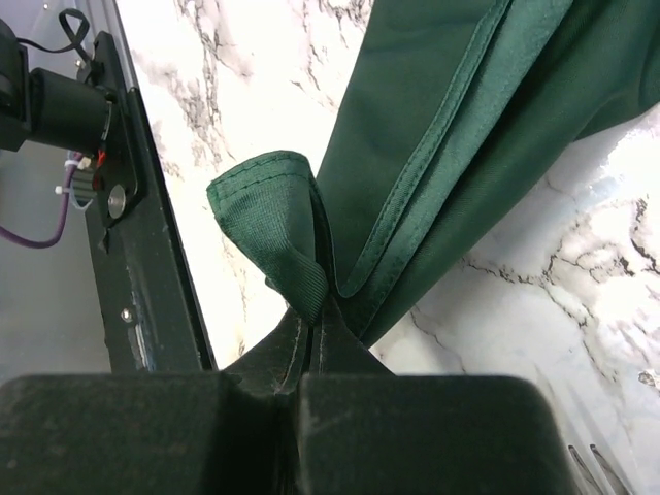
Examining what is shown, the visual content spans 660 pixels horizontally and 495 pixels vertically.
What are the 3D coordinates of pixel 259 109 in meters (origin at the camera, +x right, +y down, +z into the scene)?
(-0.047, -0.090, 0.259)

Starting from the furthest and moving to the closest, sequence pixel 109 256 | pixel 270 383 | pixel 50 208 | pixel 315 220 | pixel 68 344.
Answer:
pixel 50 208 → pixel 68 344 → pixel 109 256 → pixel 315 220 → pixel 270 383

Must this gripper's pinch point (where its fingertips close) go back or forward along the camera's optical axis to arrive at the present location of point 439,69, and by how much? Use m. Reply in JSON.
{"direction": "forward", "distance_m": 0.020}

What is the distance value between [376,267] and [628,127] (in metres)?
0.100

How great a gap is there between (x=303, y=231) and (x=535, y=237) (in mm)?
99

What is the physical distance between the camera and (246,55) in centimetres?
27.0

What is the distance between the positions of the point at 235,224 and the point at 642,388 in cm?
14.0

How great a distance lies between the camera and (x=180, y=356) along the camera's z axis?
11.59 inches

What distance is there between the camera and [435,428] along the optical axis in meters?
0.031

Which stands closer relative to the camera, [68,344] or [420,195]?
[420,195]

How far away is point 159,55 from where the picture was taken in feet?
1.127

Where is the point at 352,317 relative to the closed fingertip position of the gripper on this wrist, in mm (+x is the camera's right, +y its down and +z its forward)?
(14, 6, 8)

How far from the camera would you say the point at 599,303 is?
141 millimetres

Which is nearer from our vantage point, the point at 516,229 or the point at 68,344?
the point at 516,229

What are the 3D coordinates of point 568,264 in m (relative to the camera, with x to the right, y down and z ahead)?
(0.087, 0.005, 0.147)

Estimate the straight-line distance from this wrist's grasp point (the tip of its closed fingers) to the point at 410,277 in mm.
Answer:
38

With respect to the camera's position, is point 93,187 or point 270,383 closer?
point 270,383

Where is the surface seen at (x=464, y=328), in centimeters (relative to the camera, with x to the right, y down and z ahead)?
(5.5, 3.3, 17.0)

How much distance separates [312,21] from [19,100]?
0.242 metres

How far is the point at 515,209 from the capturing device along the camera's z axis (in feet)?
0.525

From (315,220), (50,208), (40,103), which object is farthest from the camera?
(50,208)

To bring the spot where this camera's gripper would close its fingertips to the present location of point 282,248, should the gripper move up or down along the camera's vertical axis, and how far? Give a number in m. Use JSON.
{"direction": "up", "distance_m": 0.020}

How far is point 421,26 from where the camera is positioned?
18.1 centimetres

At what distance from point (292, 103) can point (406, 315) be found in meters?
0.141

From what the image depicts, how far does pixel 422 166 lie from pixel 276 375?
107 millimetres

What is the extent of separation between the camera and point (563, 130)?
0.451 ft

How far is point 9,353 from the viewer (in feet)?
1.755
